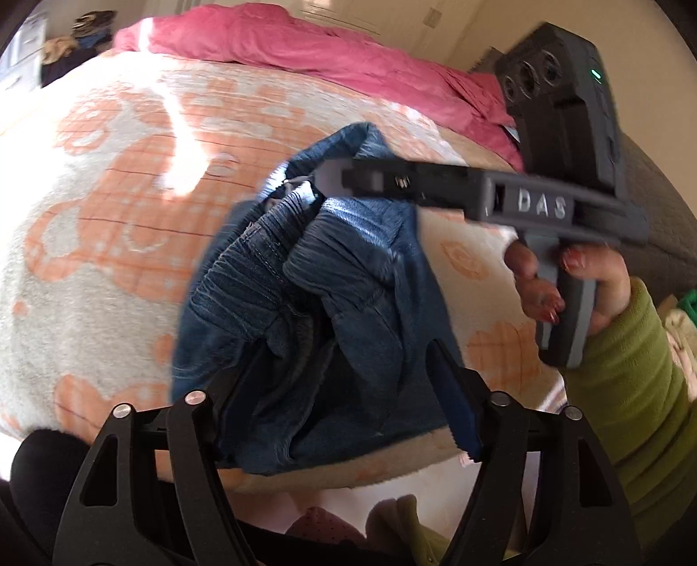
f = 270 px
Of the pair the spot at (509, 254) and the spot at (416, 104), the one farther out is the spot at (416, 104).
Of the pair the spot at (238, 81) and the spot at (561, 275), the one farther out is the spot at (238, 81).
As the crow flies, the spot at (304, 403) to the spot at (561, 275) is 6.1 inches.
